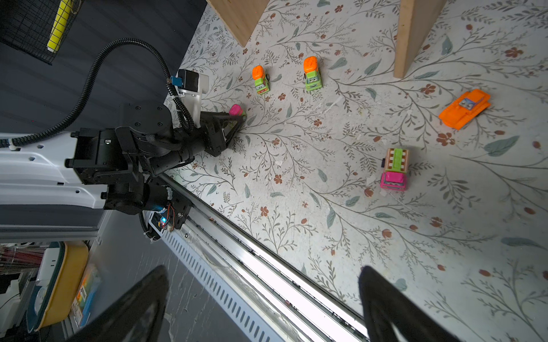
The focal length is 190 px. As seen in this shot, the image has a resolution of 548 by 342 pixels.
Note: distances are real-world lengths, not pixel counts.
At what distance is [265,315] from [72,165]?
0.363 meters

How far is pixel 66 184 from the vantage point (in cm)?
33.9

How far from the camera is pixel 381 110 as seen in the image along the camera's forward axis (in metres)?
0.307

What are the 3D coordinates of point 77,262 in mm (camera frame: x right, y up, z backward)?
(-610, -294, -627)

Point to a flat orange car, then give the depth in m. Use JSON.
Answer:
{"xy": [464, 107], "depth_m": 0.236}

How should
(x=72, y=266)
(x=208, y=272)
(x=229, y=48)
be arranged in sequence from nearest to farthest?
(x=208, y=272) < (x=229, y=48) < (x=72, y=266)

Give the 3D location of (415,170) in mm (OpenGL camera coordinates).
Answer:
(210, -6, -266)

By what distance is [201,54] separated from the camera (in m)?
0.615

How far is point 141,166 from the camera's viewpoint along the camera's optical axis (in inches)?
13.03

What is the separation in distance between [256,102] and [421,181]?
337 mm

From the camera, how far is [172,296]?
43.0 centimetres

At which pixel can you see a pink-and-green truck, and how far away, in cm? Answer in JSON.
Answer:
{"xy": [394, 171], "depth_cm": 25.1}

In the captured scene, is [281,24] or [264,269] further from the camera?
[281,24]

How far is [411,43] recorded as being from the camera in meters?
0.255

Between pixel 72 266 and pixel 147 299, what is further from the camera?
pixel 72 266

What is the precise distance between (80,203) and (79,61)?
41.4 cm

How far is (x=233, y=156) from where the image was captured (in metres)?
0.442

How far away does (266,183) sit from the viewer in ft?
1.251

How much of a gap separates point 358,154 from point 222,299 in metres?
0.348
